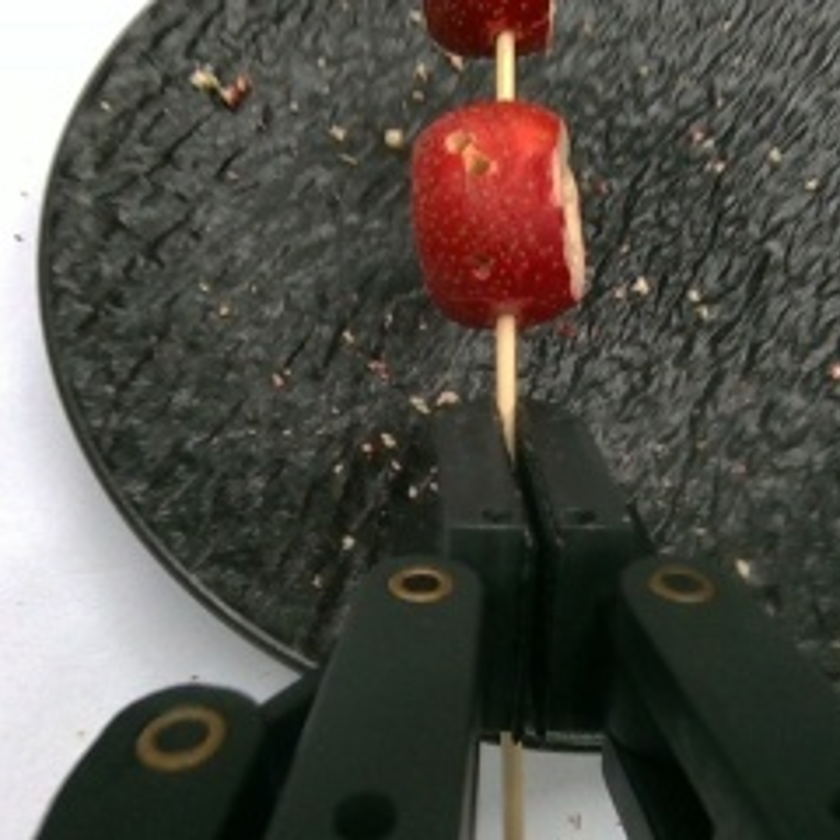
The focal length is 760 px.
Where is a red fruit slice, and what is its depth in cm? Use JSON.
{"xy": [495, 208], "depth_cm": 9.2}
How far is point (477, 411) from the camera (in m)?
0.105
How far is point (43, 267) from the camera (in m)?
0.143
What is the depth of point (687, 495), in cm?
14.8
